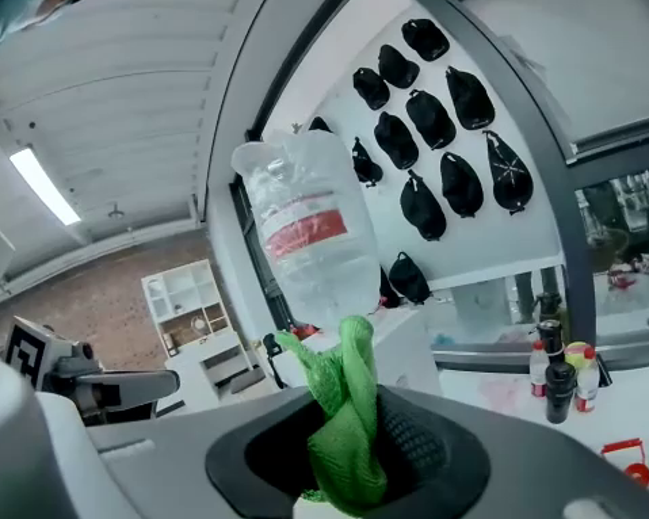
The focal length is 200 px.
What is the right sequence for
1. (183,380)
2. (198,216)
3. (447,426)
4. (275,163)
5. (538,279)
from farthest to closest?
1. (198,216)
2. (183,380)
3. (538,279)
4. (275,163)
5. (447,426)

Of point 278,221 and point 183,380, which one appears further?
point 183,380

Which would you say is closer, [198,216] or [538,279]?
[538,279]

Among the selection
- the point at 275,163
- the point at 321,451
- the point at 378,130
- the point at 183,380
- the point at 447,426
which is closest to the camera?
the point at 447,426

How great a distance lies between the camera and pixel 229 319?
3.117m

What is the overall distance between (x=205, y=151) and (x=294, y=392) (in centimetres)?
288.2

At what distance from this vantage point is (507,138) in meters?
0.467

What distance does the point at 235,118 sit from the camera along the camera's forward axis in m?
1.768

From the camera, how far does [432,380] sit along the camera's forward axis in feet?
1.378

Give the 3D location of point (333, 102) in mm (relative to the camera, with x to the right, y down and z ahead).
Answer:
(33, -891, 1033)

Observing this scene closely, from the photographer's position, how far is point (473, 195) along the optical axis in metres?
0.577

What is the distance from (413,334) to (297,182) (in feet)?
1.374

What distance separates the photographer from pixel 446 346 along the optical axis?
892mm

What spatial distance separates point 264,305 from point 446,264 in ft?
7.588

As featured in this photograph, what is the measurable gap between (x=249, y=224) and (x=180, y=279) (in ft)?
5.315

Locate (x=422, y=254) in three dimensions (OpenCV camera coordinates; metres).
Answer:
(0.429, -0.032, 0.846)

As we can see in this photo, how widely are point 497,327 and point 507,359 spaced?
16.1cm

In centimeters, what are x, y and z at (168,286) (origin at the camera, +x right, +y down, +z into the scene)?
(-244.8, 35.5, 283.3)

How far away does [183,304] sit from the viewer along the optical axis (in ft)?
9.400

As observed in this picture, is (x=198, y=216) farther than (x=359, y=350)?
Yes

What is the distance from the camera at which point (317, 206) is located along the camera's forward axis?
1.355 feet

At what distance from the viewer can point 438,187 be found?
71.9 cm

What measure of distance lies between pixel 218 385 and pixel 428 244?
343.6 cm
